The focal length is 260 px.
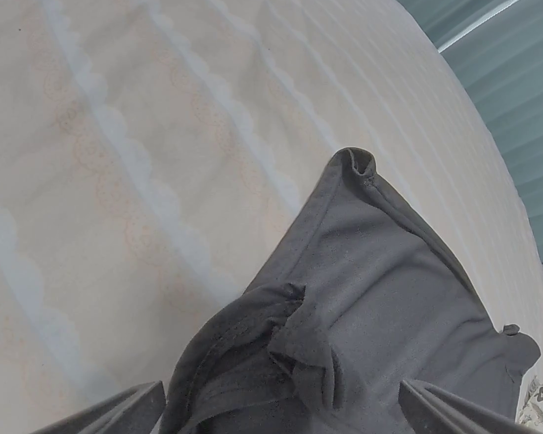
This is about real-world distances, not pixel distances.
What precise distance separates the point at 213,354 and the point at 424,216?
262 millimetres

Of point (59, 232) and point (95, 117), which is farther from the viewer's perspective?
point (95, 117)

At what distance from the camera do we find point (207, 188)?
14.7 cm

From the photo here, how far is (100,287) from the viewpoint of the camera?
10.2 centimetres

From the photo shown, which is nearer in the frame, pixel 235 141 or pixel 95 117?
pixel 95 117

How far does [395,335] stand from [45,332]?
222mm

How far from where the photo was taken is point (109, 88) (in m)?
0.14

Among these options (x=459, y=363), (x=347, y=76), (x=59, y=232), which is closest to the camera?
(x=59, y=232)

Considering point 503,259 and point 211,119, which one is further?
point 503,259

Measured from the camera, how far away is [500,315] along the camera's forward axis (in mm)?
333

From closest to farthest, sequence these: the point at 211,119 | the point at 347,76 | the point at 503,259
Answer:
the point at 211,119, the point at 347,76, the point at 503,259

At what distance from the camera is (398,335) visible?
17.5cm

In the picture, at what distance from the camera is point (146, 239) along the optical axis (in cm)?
12.0

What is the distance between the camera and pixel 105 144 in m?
0.13

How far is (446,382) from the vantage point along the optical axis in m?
0.19

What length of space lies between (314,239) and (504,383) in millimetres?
441

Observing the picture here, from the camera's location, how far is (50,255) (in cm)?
9.5

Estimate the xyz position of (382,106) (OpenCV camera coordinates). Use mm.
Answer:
(139, -145, 306)

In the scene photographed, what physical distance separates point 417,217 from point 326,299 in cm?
14.3

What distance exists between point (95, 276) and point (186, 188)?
6.6 centimetres

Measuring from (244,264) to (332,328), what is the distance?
69 millimetres

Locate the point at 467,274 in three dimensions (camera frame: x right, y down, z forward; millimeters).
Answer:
(268, 69, 290)

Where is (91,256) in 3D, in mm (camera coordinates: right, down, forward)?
(-84, 16, 105)
